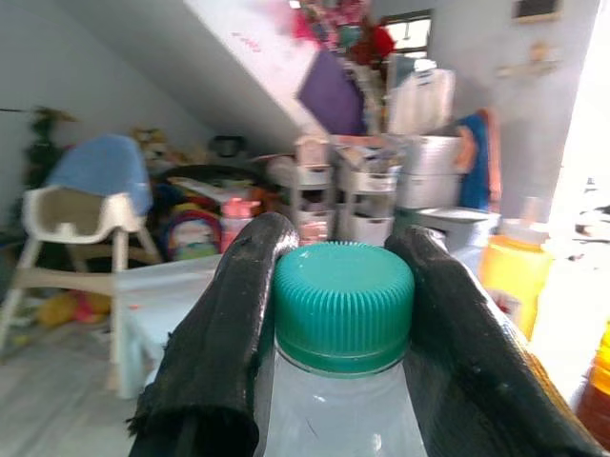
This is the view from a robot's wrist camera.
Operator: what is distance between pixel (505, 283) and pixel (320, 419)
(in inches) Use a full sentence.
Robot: The distance of pixel (505, 283) from pixel (320, 419) is about 10.9 in.
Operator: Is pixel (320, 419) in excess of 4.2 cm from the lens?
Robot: Yes.
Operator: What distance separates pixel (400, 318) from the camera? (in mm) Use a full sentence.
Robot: The camera sees pixel (400, 318) at a depth of 74 mm.
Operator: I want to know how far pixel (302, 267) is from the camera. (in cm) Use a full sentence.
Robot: In this image, the depth of pixel (302, 267) is roughly 8.1 cm.
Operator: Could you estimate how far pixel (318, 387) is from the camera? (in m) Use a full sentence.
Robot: The distance from the camera to pixel (318, 387) is 0.079 m.
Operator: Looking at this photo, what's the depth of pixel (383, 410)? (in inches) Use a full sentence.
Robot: The distance from the camera to pixel (383, 410) is 3.3 in.
